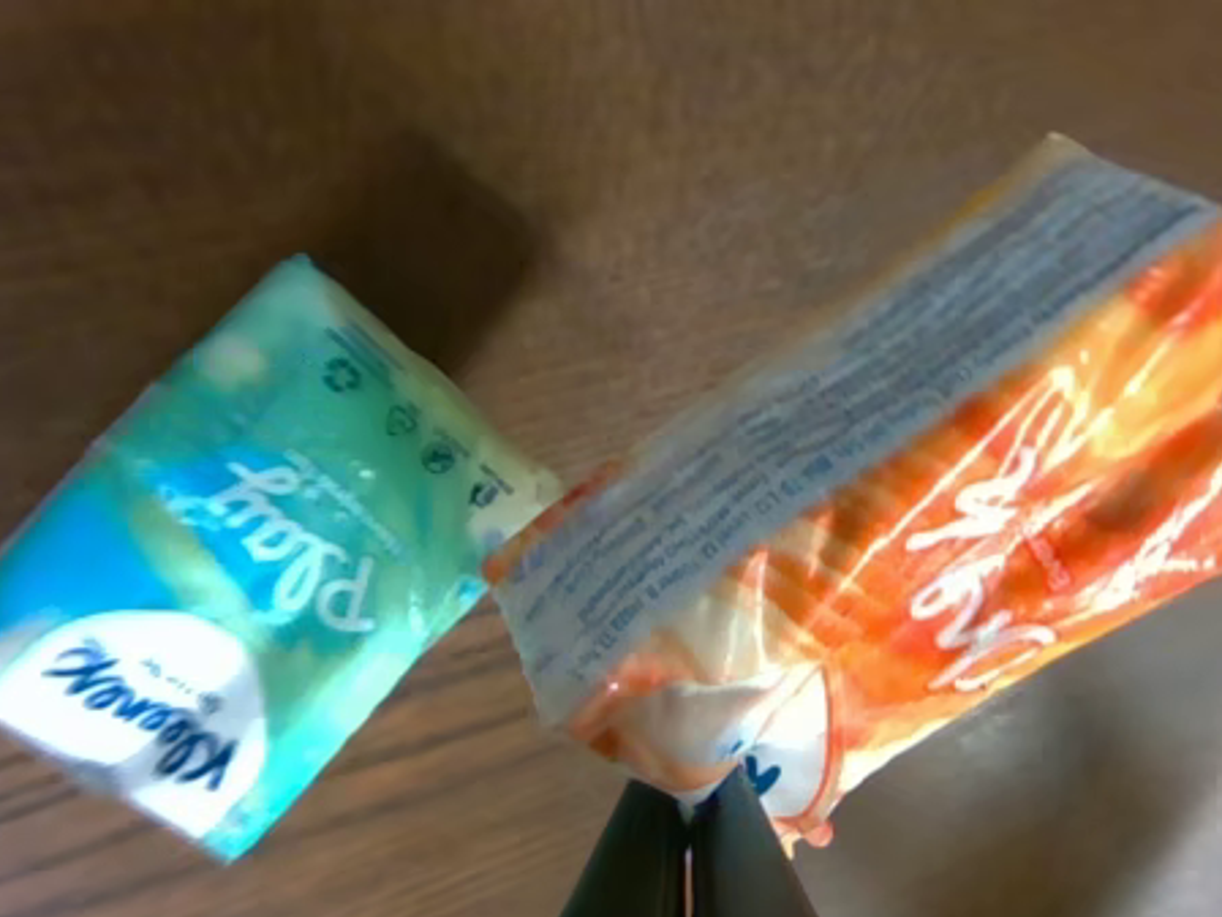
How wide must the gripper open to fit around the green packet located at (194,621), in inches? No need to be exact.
3 inches
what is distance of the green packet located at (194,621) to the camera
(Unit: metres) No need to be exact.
0.12 metres
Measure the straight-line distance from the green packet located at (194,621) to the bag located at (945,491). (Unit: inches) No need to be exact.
4 inches
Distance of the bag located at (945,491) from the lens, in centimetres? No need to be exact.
7 centimetres
